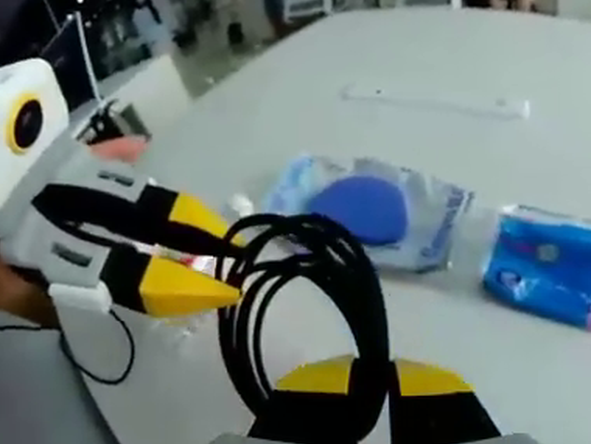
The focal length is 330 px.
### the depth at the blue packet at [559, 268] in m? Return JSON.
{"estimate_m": 0.194}

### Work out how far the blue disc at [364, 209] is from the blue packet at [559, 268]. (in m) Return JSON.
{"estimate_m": 0.187}

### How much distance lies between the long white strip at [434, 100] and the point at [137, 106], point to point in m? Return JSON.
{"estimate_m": 1.956}

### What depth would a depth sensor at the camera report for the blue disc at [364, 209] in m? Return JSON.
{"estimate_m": 0.315}

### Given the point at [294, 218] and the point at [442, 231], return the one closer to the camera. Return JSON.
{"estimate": "point at [294, 218]"}

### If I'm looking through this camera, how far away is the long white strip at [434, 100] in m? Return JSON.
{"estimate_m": 0.428}

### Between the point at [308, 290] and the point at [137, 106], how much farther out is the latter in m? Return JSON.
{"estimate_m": 1.555}

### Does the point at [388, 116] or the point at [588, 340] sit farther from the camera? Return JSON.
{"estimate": "point at [388, 116]"}

